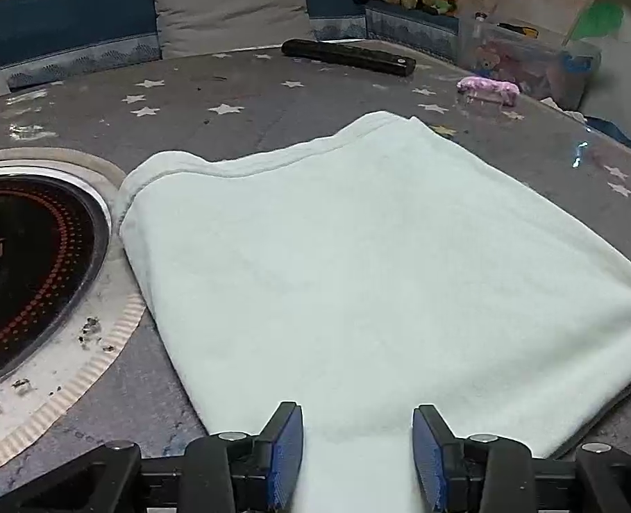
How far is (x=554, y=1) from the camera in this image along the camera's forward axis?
149.5 cm

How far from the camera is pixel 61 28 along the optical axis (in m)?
1.545

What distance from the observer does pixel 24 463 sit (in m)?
0.151

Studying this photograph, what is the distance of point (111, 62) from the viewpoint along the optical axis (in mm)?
1690

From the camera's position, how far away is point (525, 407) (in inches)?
6.58

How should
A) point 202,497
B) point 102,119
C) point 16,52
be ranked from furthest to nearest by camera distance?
point 16,52
point 102,119
point 202,497

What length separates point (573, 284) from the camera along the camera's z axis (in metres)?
0.202

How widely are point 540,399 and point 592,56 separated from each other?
156.8cm

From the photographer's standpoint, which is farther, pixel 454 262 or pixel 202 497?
pixel 454 262

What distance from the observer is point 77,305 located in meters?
0.224

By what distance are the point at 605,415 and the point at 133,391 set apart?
190 mm

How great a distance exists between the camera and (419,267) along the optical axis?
0.699 ft

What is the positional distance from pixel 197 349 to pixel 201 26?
1.775 metres

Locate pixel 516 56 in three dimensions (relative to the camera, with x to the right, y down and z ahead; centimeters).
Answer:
(61.0, -63.3, 142.5)

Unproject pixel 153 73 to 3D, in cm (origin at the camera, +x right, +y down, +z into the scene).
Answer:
(-18.5, -20.7, 53.6)

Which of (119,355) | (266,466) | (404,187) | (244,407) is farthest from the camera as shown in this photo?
(404,187)

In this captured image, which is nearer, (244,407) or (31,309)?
(244,407)

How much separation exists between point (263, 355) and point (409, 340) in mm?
54

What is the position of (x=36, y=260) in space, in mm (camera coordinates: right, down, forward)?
(-155, 0, 254)

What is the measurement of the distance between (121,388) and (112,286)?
0.067 meters

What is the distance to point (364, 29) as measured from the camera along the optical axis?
2115 millimetres

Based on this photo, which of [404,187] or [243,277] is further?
[404,187]

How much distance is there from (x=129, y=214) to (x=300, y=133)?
0.192m
